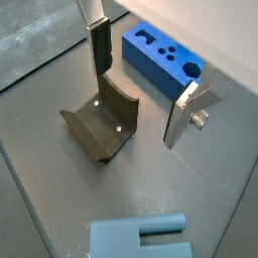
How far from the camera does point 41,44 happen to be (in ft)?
1.399

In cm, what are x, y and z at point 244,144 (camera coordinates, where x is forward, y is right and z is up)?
(33.1, 25.2, -2.5)

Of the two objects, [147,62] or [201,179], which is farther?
[147,62]

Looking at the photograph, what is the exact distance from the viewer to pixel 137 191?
287mm

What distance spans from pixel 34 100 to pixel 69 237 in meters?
0.259

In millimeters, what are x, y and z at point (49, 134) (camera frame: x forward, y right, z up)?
(338, -165, -9)

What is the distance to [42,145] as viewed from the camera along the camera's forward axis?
0.326 meters

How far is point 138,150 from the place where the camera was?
32.3 centimetres

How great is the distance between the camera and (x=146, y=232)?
0.245 m

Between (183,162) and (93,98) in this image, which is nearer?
(183,162)

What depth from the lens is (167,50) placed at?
387mm

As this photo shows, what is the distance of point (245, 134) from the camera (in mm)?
343

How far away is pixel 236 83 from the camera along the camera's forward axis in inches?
16.27

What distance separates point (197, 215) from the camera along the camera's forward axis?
270 millimetres

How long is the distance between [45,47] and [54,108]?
15.6 cm

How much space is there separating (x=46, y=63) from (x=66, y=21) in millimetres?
109

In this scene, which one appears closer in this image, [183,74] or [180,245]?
[180,245]

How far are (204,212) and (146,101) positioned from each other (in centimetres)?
21.2

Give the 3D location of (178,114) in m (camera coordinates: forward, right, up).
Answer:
(0.113, 0.038, 0.008)

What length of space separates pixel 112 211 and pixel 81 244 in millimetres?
61

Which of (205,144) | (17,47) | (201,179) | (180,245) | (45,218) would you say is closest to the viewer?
(180,245)

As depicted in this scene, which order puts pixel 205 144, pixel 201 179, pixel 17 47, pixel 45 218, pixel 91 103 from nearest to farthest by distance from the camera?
pixel 45 218
pixel 201 179
pixel 205 144
pixel 91 103
pixel 17 47

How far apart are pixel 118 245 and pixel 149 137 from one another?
0.168 m
